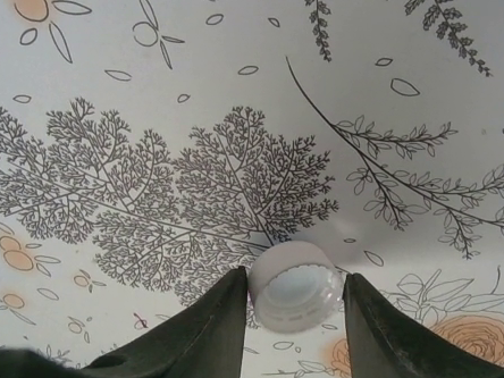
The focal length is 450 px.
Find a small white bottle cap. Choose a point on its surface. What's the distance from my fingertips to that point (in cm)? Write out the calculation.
Where the fingertips would meet: at (295, 280), depth ≈ 14.9 cm
Small white bottle cap: at (294, 282), depth ≈ 14.1 cm
Ahead = object depth − fingertip depth = 14.1 − 14.9 = -0.8 cm
Right of the fingertips ≈ 0.0 cm
Down from the fingertips ≈ 0.0 cm
Straight-line distance = √(ahead² + right² + down²) = √((-0.8)² + 0.0² + 0.0²) = 0.8 cm
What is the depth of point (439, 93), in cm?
12.4
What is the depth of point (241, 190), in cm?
14.6
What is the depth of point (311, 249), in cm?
14.9
